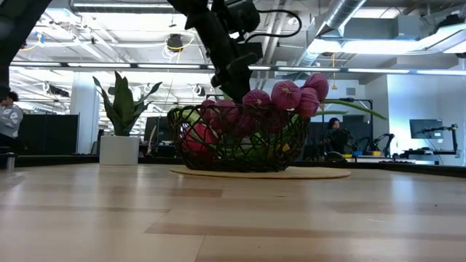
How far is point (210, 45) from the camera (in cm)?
48.1
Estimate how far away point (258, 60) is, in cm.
43.0
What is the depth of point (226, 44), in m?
0.480
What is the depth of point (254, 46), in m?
0.500
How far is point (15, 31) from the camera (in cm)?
39.6
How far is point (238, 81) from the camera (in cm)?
48.9
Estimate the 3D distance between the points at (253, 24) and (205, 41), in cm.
11.9
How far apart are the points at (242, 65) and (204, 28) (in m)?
0.125
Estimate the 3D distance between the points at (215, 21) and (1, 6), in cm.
35.3
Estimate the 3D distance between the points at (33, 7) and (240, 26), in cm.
37.2
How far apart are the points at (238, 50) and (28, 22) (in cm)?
37.5
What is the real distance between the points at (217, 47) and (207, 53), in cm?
3.2
